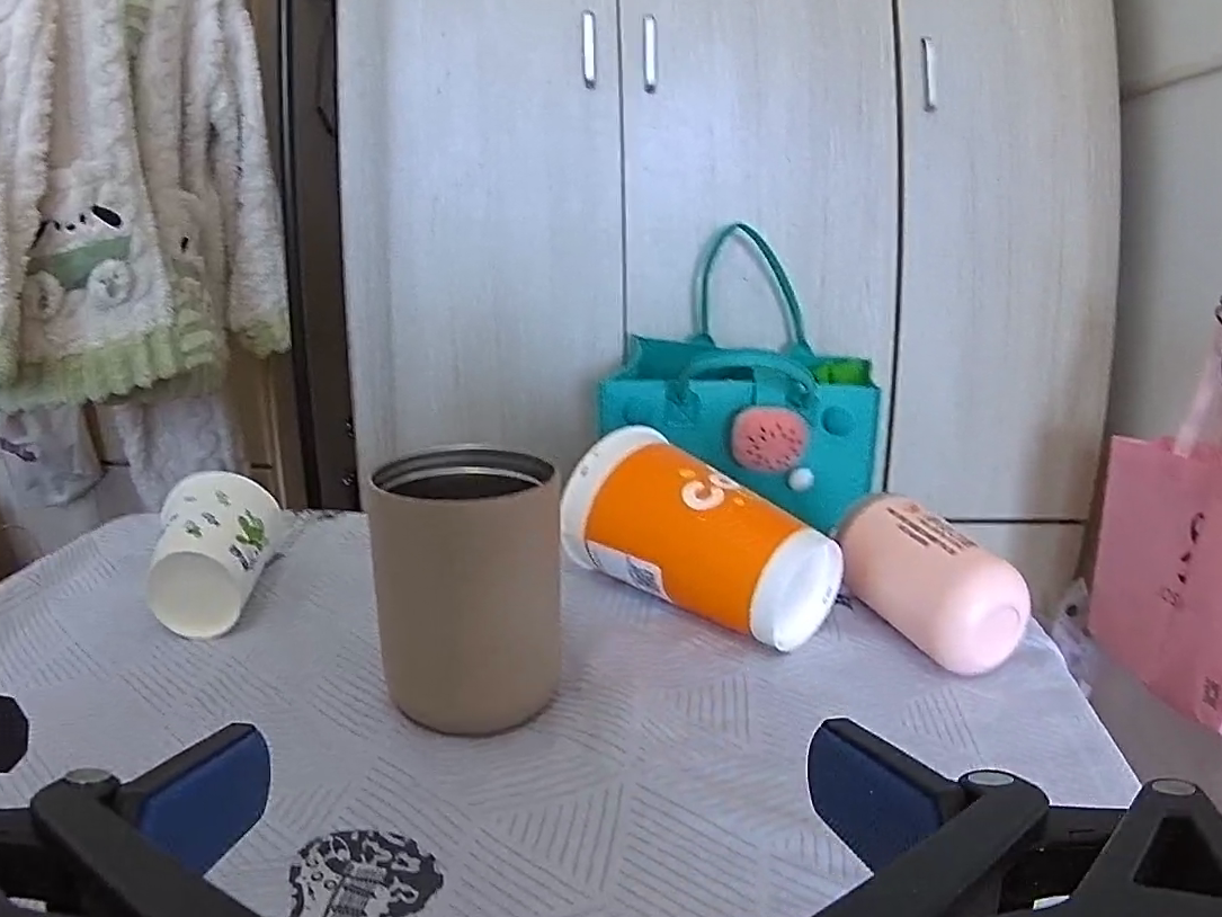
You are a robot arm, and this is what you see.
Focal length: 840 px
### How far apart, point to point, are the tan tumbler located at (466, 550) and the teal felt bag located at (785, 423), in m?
0.578 m

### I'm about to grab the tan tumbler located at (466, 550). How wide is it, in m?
0.069 m

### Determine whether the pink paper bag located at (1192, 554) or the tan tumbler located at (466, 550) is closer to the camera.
The tan tumbler

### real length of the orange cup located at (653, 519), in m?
0.150 m

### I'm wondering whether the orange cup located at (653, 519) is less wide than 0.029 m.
No

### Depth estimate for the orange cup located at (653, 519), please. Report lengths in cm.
41.1 cm

